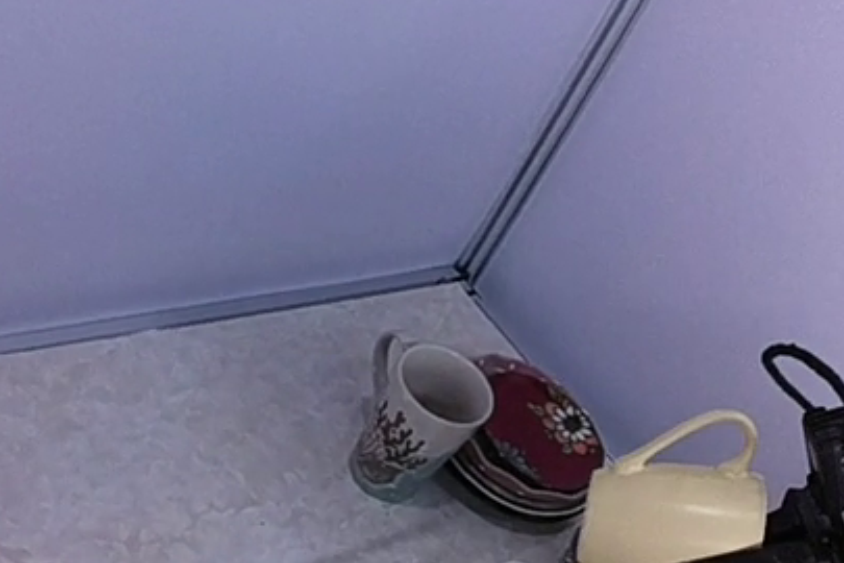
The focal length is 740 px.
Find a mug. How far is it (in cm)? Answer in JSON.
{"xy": [422, 370], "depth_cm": 67.2}
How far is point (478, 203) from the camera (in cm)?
100.0
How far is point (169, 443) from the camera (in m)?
0.629
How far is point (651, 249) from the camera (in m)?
0.887
